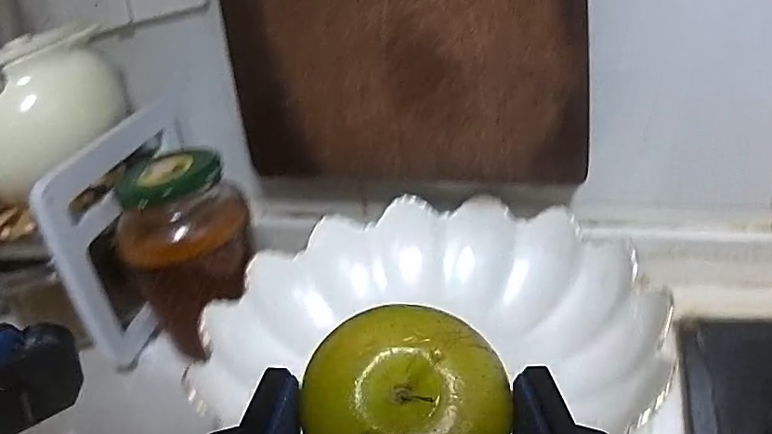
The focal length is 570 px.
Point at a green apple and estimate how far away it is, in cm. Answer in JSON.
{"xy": [405, 408], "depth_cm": 10.7}
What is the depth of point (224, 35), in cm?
40.9
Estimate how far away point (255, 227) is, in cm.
51.6
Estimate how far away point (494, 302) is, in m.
0.417
